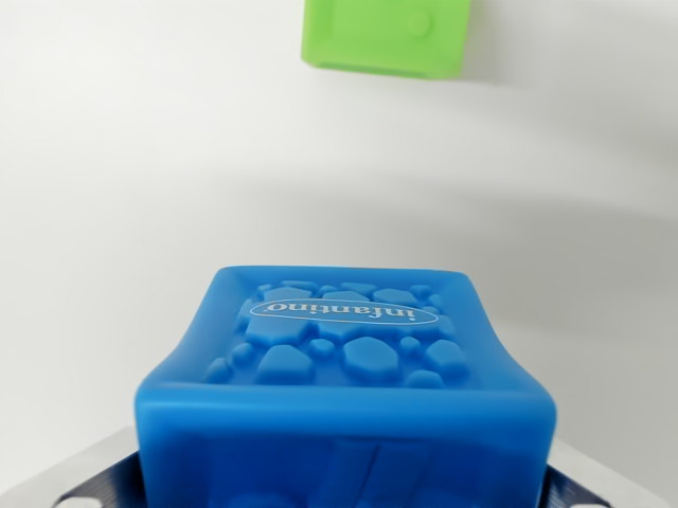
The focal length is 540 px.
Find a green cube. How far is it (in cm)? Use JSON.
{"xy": [404, 37], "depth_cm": 18.0}
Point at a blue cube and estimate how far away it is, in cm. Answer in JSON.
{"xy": [420, 420], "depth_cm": 7.3}
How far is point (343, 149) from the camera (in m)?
0.239
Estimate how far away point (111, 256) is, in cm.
25.3
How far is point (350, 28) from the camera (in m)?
0.179
